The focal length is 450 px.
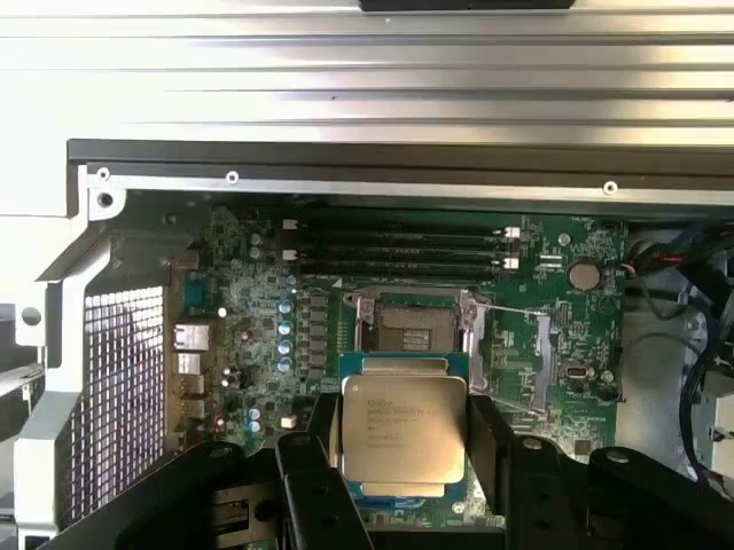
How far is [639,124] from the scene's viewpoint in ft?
0.548

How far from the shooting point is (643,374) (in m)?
0.319

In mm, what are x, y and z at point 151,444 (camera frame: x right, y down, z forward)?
(-132, 101, 277)

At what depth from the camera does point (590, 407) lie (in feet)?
1.044

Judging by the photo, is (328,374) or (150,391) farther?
(328,374)

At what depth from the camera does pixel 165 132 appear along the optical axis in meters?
0.171

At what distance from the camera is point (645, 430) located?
0.319 meters

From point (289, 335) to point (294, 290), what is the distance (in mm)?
32

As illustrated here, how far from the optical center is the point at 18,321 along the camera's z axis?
192mm

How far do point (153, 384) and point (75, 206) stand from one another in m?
0.140

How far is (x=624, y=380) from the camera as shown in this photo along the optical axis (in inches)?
12.61

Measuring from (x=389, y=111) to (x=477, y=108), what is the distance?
3.5 centimetres

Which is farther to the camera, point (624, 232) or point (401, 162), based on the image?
point (624, 232)

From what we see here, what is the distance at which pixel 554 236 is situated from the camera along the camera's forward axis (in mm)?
314

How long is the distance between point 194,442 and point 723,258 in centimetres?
38.3

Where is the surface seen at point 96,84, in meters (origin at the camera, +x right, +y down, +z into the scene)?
(-0.104, -0.076, 0.173)

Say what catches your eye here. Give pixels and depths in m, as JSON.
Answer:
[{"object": "cpu", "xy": [404, 429], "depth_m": 0.139}]

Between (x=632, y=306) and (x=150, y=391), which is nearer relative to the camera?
(x=150, y=391)
